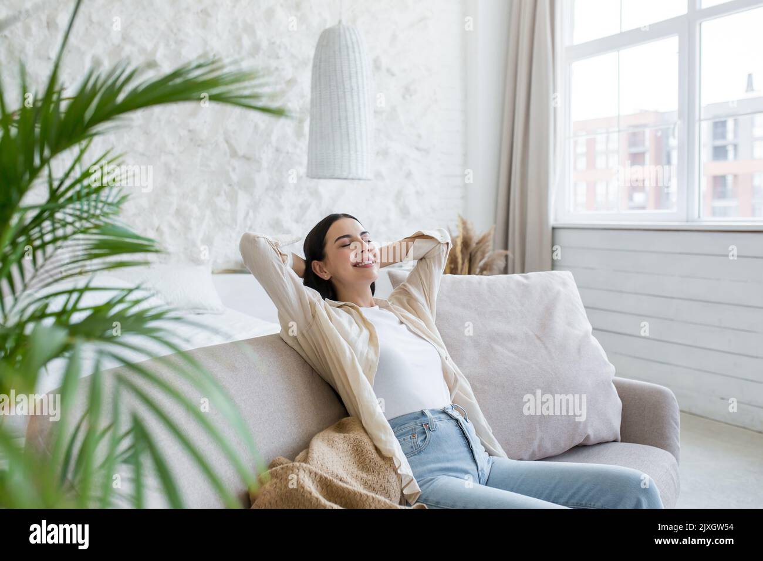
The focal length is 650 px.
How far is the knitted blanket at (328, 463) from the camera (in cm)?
128.9
